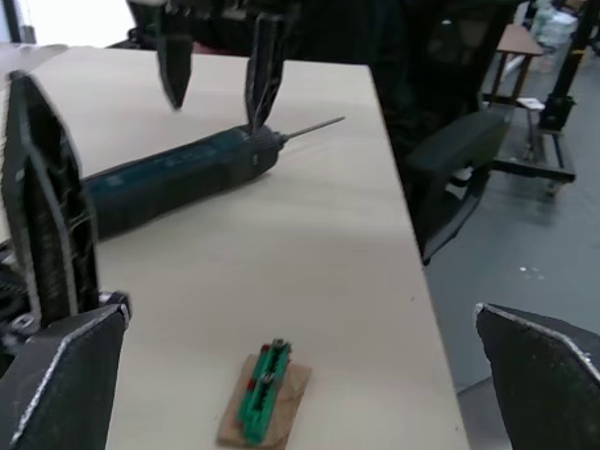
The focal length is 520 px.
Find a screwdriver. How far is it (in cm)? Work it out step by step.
Position in the image: (140, 191)
Edges: (206, 138), (226, 191)
Apparent size = √((226 − 206)² + (191 − 138)²) = 57 px
True size ≈ 4.0 cm
Depth = focal length × true size / apparent size = 520 × 4.0 / 57 = 36.5 cm
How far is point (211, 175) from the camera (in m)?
0.362
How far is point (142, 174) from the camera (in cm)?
33.6
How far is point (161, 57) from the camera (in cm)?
34.9
